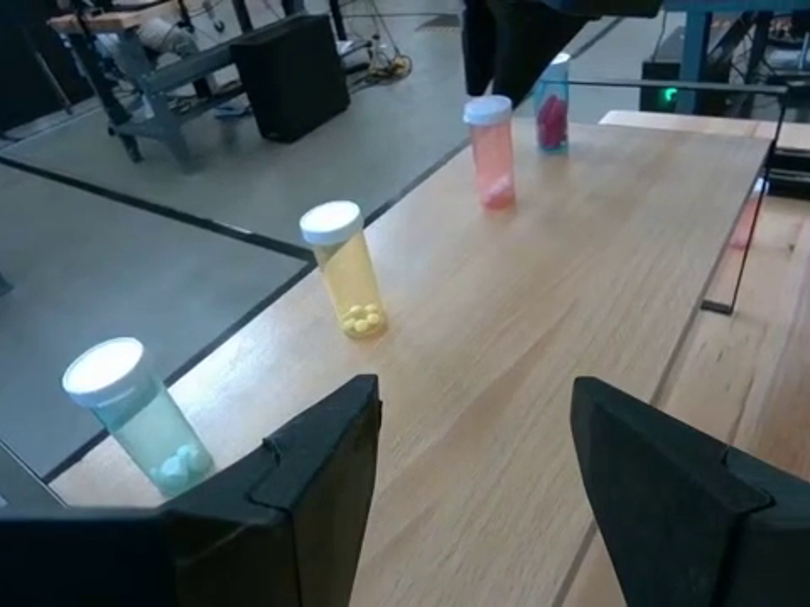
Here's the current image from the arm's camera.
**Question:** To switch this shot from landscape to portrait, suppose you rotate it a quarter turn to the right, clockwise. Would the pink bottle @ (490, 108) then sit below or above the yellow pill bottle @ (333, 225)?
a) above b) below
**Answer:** b

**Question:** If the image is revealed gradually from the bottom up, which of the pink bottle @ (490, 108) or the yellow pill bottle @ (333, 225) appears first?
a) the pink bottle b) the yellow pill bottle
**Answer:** b

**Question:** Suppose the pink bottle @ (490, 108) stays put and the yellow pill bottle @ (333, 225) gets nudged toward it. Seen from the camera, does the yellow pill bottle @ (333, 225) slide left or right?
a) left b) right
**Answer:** b

